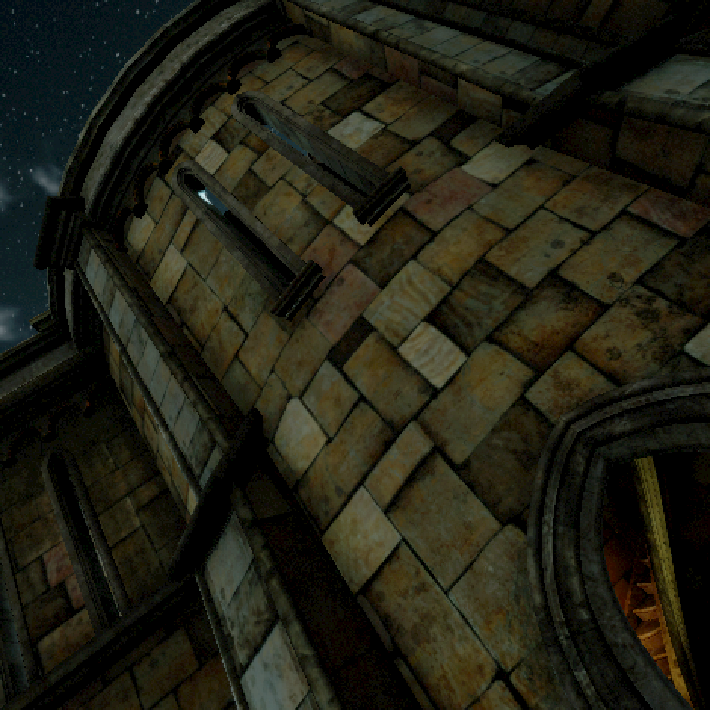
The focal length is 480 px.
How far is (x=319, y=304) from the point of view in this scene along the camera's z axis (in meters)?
3.84

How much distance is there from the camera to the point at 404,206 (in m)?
3.78

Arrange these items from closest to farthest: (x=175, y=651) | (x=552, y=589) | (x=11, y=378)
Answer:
(x=552, y=589), (x=175, y=651), (x=11, y=378)

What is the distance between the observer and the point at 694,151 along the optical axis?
2728 mm

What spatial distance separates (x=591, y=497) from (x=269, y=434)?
239cm

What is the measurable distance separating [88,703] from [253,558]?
3.05 m

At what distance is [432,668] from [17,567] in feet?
16.6

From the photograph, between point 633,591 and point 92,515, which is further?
point 633,591

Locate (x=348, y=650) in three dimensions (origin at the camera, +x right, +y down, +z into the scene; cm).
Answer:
(-3, 168, 279)

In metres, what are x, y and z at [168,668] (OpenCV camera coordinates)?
(-1.73, 2.91, 4.62)

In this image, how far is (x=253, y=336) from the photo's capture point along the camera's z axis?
4231mm

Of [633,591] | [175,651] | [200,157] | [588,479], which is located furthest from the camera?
[633,591]

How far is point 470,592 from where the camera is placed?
2.64m

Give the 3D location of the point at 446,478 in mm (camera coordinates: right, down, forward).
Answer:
(544, 725, 2851)

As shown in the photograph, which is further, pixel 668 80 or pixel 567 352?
pixel 668 80

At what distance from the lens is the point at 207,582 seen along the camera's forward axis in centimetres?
350

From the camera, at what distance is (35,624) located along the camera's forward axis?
515cm

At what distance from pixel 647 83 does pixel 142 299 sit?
465 centimetres

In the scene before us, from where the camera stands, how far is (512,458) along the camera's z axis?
8.76 ft

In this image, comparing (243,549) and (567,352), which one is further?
(243,549)

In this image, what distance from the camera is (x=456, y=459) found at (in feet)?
9.34

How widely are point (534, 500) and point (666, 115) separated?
89.8 inches

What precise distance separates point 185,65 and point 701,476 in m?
11.2
